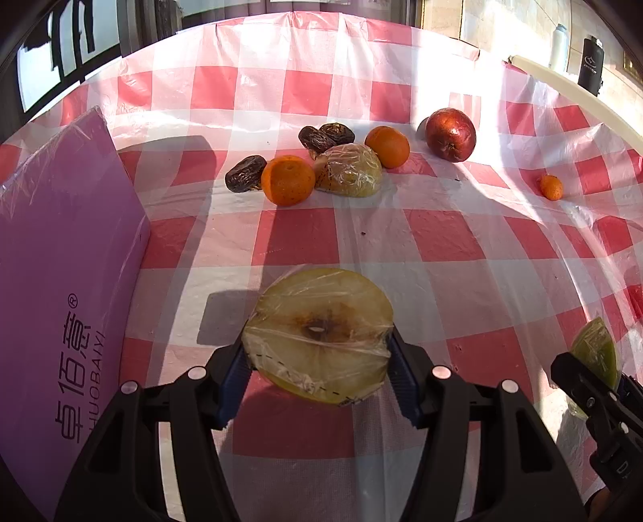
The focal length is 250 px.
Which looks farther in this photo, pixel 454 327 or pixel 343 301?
pixel 454 327

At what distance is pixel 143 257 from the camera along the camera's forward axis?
15.8cm

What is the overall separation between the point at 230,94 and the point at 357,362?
290 millimetres

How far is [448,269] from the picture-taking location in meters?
0.15

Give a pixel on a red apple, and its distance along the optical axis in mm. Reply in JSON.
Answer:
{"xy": [450, 135], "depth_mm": 218}

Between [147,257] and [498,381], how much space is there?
252mm

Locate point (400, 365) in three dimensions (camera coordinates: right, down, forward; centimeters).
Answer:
(2.9, 3.7, 8.3)

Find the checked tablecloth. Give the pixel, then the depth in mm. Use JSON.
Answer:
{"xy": [462, 249], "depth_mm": 163}

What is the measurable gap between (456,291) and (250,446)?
0.15 metres

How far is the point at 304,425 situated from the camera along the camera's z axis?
0.10 meters

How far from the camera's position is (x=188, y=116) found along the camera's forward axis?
225 millimetres

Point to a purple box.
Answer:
(68, 289)

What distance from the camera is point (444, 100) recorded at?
0.24 m

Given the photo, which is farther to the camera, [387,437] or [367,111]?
[367,111]

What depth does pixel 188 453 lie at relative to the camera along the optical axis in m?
0.04

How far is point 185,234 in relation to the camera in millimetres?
173

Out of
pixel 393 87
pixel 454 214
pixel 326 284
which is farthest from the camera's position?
pixel 393 87

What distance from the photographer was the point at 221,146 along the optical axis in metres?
0.25

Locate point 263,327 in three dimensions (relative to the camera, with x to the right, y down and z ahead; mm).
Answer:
(-23, 25, 96)

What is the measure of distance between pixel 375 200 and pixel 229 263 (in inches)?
4.84

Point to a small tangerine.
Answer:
(550, 188)
